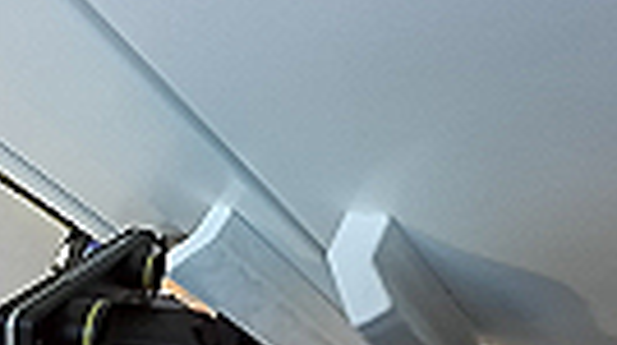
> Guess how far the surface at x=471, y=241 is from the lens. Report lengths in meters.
0.093 m
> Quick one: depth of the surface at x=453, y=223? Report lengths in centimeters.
9.1 cm
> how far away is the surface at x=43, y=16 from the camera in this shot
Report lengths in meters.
0.100 m
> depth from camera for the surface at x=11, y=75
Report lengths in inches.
6.0 in
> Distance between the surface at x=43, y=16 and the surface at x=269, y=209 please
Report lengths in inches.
3.2 in
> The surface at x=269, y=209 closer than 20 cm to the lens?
Yes
